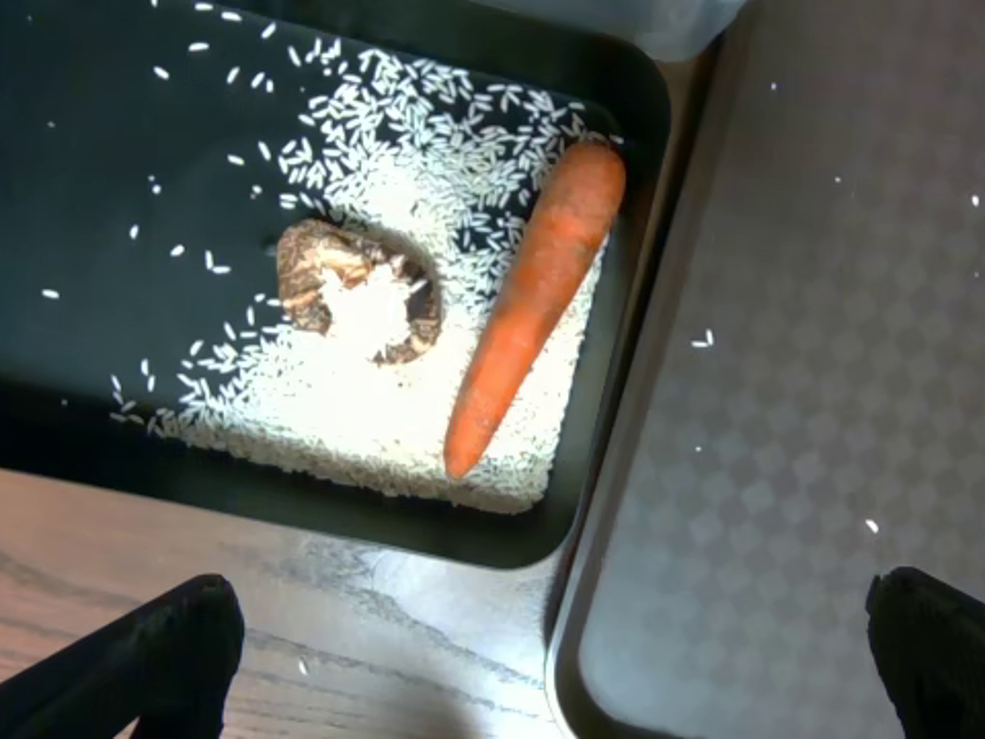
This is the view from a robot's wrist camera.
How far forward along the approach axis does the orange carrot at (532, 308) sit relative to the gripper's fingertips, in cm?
15.4
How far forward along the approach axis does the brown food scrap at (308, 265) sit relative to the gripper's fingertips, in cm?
15.5
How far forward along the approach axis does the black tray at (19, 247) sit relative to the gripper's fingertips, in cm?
17.3
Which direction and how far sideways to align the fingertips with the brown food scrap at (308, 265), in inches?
3.4 to the left
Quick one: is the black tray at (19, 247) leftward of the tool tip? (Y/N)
Y
